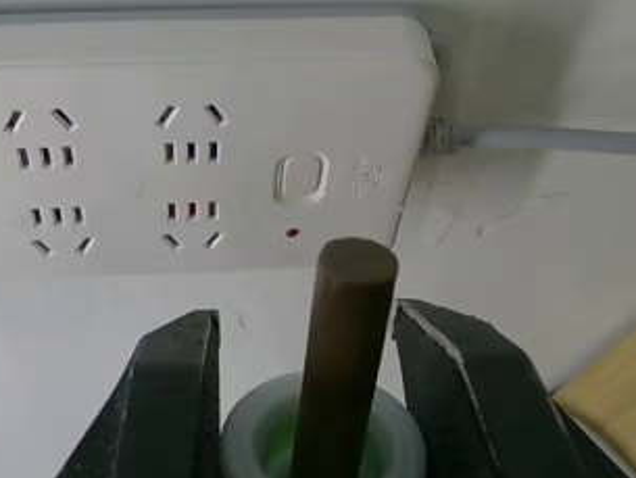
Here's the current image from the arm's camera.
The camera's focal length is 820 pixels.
[INFO] point (482,474) camera depth: 7.1 centimetres
[INFO] 3D dist the dark brown wick at pixel (338,351) to point (374,180): 19.0 centimetres
[INFO] sensor-to-point (374,180) distance: 26.3 centimetres
[INFO] additional distance point (561,339) beyond the dark brown wick at pixel (338,351): 36.5 centimetres
[INFO] point (470,211) z-depth: 34.5 centimetres
[INFO] depth reading for point (96,270): 26.8 centimetres
[INFO] est. distance point (96,270) to point (561,339): 26.8 centimetres
